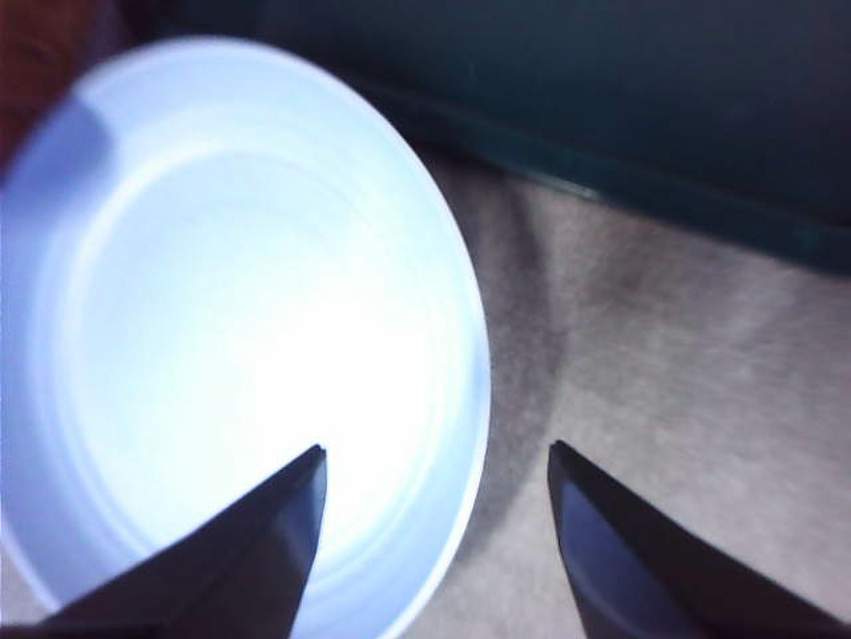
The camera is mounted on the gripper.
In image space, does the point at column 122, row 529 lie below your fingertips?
yes
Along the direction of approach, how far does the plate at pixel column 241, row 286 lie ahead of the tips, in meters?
roughly 0.096 meters
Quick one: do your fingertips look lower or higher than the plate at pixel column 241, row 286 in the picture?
lower
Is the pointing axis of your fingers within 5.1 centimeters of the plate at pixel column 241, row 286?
no
